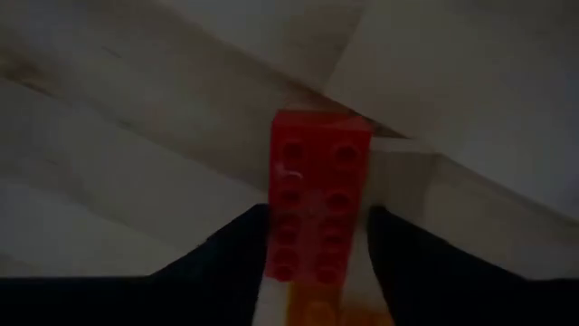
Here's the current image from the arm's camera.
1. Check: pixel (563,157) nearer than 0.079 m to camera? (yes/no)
No
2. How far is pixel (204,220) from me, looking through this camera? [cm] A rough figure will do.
13 cm
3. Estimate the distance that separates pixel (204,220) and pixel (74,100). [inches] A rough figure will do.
3 in
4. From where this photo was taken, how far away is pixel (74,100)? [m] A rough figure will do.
0.11 m
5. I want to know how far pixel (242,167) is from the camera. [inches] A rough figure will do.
5 in
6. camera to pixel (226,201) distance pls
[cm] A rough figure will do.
12 cm
